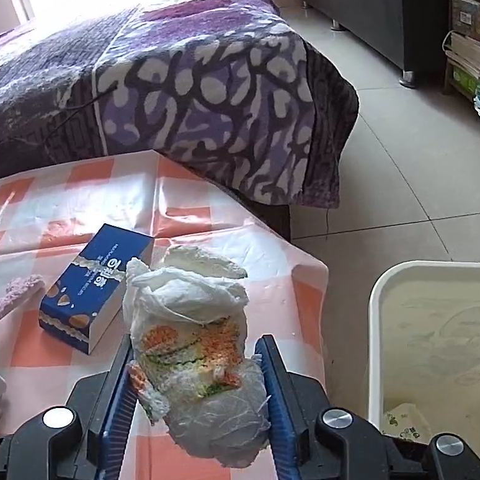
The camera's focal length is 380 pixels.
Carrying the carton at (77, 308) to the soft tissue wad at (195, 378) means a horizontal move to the right in the frame.
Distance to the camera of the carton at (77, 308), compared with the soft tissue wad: farther.
